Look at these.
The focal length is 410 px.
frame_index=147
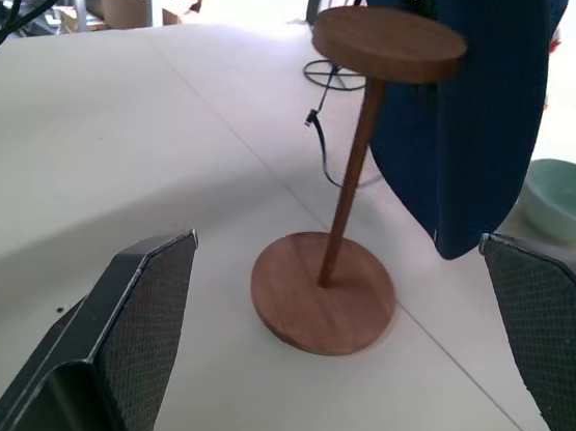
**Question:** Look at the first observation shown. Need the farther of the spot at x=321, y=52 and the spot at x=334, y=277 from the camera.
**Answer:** The spot at x=334, y=277.

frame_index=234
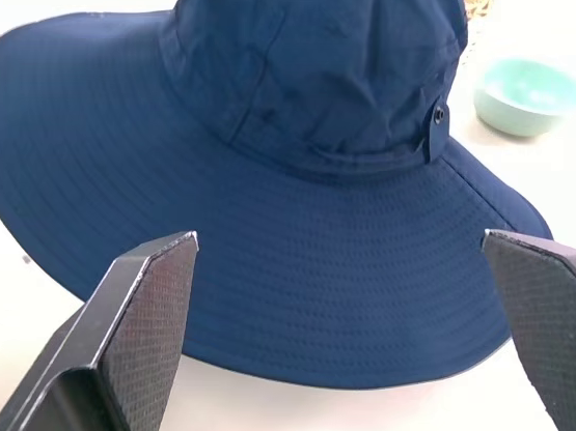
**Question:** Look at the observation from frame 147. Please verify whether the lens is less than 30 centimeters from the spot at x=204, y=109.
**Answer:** No.

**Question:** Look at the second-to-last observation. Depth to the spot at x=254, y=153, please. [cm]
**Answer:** 55.2 centimeters.

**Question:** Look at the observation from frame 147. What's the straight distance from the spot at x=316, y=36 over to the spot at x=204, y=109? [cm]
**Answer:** 39.6 centimeters.

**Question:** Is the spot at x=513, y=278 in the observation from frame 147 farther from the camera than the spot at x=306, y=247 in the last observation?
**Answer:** No.

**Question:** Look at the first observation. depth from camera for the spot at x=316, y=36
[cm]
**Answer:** 25.1 centimeters.

